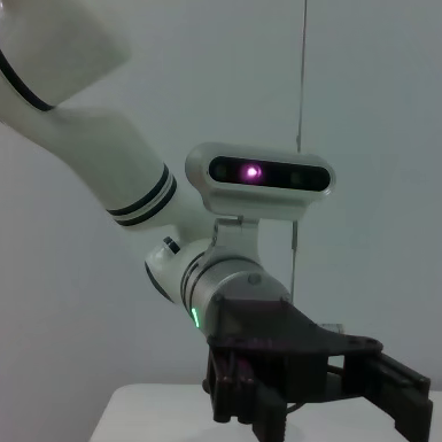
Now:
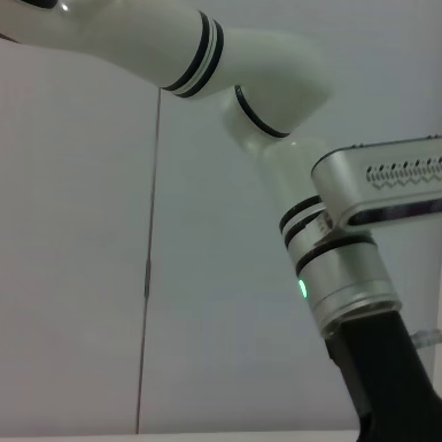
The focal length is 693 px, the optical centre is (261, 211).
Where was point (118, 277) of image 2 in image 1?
[265, 230]
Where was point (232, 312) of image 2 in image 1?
[383, 268]
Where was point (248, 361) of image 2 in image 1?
[401, 318]
